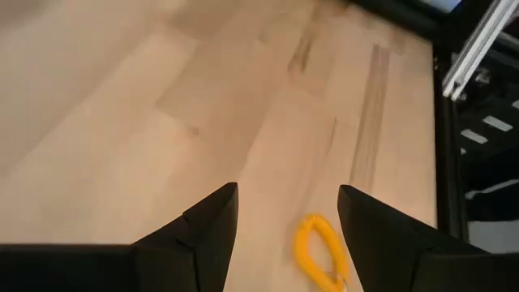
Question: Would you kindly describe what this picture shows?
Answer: A close view from a gripper shows its two black fingers over a pale wooden surface, with a small yellow-orange loop lying between them and dark equipment at the right edge.

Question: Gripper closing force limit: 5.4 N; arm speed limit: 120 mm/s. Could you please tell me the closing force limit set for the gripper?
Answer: 5.4 N

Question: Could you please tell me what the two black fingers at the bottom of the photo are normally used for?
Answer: Gripping and holding objects

Question: For alignment with the point seen at [319, 253], how should the TCP move sideways and vertically in the tool frame? A rough figure will do.
Answer: Right by 3 cm / down by 9 cm

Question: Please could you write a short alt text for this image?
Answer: Black gripper fingers reaching toward a yellow-orange loop on a wooden surface.

